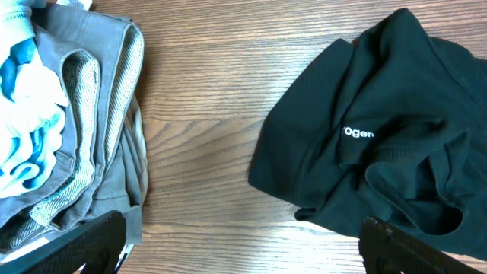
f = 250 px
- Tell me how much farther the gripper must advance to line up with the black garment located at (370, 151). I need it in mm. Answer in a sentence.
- Along the gripper's pointing direction, the black garment lies ahead of the fingertips by 141 mm.
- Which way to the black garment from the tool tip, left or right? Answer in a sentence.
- Relative to the end effector, the black garment falls on the right.
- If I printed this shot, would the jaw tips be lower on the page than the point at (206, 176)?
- Yes.
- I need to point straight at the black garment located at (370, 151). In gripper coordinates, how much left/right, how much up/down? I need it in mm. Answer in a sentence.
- It's 125 mm to the right and 46 mm down in the gripper's frame.
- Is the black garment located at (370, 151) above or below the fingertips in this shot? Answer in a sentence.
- In the shot, the black garment located at (370, 151) is above the fingertips.
